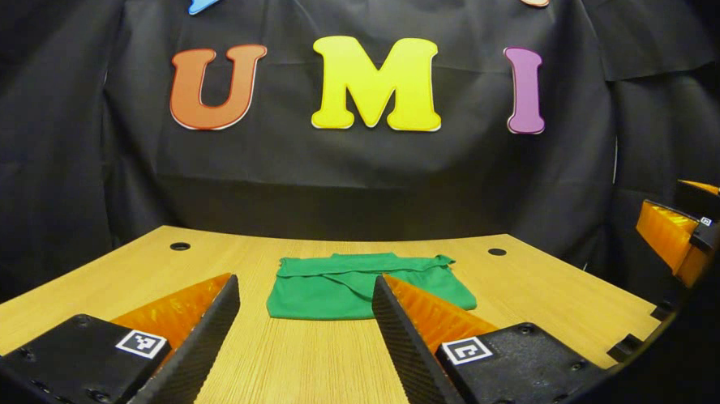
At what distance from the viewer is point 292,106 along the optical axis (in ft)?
2.12

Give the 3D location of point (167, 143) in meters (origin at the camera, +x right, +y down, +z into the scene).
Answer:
(-0.558, -0.182, 0.588)

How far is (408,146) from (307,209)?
33.2cm

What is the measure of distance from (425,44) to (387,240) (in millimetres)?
648

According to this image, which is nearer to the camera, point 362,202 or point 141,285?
point 141,285

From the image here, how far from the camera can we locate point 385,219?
72.9 cm

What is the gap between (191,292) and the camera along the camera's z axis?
98 mm

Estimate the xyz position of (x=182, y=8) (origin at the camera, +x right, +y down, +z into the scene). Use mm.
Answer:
(-570, -741, 481)

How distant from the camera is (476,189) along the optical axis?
71.2cm

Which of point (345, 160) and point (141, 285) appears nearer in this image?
point (141, 285)

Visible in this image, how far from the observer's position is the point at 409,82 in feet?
2.06

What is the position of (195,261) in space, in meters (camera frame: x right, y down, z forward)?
(-0.372, 0.172, 0.507)

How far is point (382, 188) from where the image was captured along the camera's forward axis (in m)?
0.69

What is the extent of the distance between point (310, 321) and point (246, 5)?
0.98m

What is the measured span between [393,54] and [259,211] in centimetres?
63.2

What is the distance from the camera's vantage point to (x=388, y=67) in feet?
2.03

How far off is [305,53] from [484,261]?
80.5cm

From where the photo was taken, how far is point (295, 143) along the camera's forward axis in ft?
2.16

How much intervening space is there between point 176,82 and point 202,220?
1.622ft

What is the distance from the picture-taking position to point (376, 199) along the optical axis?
0.71m

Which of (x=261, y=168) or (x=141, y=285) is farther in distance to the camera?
(x=261, y=168)
